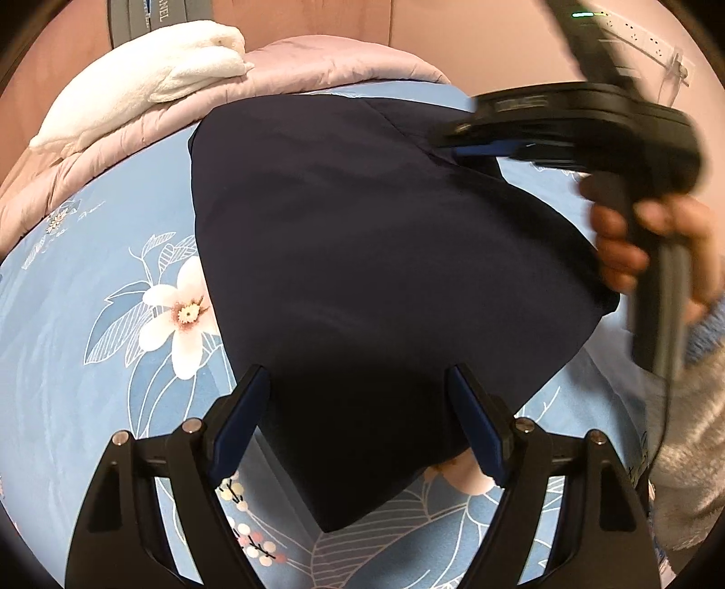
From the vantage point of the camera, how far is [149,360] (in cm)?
15.6

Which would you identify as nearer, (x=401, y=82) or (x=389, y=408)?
(x=389, y=408)

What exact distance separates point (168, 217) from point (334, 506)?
0.30 meters

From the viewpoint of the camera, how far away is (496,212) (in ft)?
0.59

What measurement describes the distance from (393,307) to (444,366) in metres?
0.04

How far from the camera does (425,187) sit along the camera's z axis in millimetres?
185

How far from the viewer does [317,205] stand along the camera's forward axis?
168 mm

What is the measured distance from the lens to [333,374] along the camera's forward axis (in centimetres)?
12.3

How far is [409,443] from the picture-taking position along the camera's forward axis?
4.36 inches

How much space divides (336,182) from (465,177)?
0.333ft

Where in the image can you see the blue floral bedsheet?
(91, 290)

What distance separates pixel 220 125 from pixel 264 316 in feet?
0.69

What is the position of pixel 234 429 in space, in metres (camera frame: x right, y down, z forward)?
(-0.040, 0.042, 0.075)

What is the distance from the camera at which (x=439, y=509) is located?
0.379 ft

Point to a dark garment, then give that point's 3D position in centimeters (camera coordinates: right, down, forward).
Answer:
(385, 281), at (1.4, -0.9, 14.7)

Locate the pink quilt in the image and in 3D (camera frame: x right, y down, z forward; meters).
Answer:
(317, 64), at (-0.094, -0.522, 0.451)

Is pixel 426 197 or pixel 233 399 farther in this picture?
pixel 426 197

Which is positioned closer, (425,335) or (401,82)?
(425,335)

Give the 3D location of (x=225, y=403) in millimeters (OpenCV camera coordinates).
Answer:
(-46, 36, 82)

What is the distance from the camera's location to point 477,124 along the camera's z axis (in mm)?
120

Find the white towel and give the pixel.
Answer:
[150,77]
